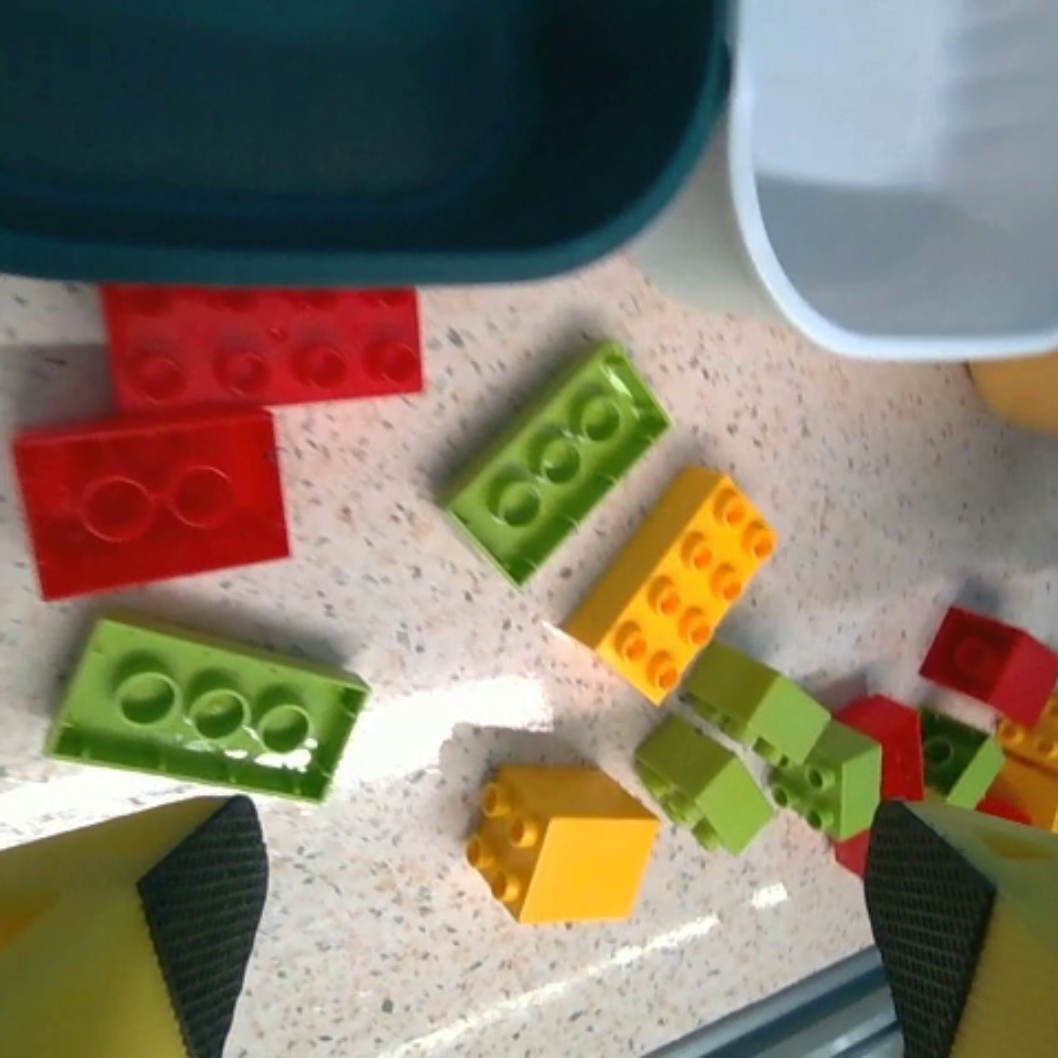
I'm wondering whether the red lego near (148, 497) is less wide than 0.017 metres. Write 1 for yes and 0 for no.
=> 0
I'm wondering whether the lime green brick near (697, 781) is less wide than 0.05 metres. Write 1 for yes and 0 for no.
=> 1
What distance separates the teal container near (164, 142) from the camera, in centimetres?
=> The depth is 17.1 centimetres.
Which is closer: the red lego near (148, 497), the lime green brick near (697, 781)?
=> The red lego, by the look of it.
